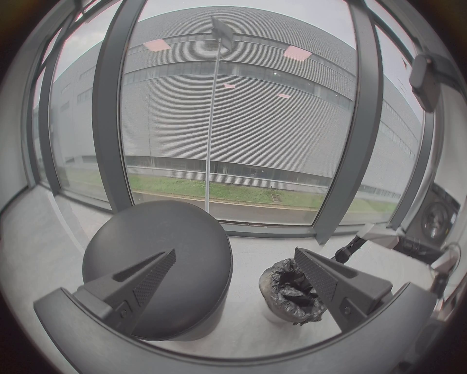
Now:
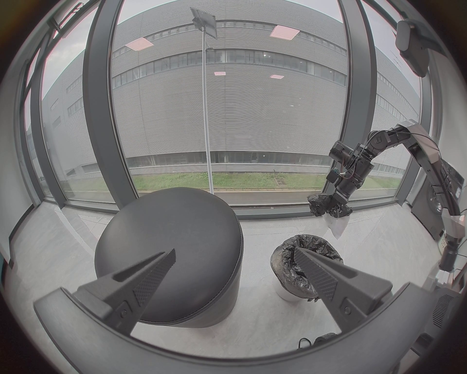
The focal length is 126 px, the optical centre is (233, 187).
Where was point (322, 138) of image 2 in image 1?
[322, 160]
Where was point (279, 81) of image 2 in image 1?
[286, 100]
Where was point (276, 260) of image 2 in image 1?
[264, 282]
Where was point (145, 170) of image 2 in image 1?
[143, 170]
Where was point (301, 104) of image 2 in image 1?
[305, 125]
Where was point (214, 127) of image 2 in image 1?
[217, 137]
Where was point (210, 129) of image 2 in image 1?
[213, 139]
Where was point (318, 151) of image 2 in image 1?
[316, 172]
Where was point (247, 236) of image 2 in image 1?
[238, 253]
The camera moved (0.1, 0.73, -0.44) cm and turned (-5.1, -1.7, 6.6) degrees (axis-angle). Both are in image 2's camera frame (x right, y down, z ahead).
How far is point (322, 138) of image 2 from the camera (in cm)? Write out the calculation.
Same point in image 1: (322, 160)
Lens distortion: too large to triangulate
Estimated depth: about 61.4 cm
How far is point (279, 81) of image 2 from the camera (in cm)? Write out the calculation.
Same point in image 1: (286, 100)
Lens distortion: too large to triangulate
Estimated depth: about 46.9 cm
